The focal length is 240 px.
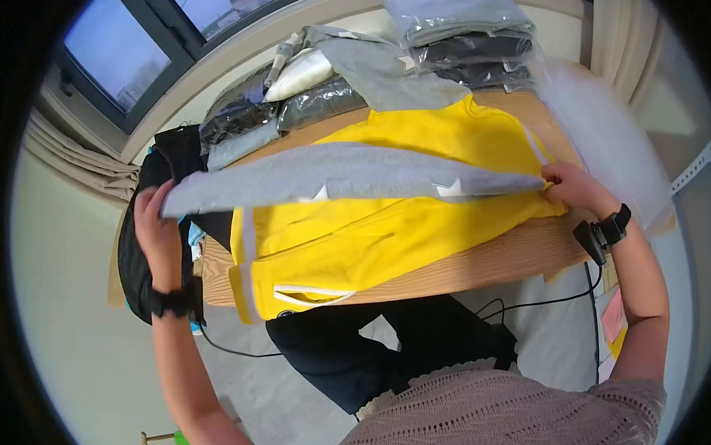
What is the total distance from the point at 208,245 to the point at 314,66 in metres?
0.46

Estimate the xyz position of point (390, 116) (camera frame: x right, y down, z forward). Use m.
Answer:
(0.064, -0.202, 0.418)

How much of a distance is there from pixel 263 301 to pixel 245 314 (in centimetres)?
6.1

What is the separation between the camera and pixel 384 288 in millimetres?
322

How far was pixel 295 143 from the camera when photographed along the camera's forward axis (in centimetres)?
52.9

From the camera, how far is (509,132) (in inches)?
13.02

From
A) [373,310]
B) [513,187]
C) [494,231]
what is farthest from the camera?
[373,310]

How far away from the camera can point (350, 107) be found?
1.514 ft

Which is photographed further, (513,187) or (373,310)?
(373,310)

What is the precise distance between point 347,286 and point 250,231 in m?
0.23

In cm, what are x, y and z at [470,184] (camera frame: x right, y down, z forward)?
(13.7, -4.6, 25.8)

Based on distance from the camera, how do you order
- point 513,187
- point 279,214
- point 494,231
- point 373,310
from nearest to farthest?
point 513,187
point 494,231
point 279,214
point 373,310

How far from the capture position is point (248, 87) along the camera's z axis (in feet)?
1.52

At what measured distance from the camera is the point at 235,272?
37.8 cm

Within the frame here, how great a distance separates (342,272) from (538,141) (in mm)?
403

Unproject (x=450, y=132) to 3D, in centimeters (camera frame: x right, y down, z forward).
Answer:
(16.8, -16.5, 38.1)

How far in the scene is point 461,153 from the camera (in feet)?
1.20

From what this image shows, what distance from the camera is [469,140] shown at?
0.37 m

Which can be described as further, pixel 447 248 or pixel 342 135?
pixel 342 135

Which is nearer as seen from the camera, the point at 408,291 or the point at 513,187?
the point at 513,187

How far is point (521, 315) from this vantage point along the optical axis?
78.8 cm

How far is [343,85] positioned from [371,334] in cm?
94.1

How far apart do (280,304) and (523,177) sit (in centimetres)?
39.9
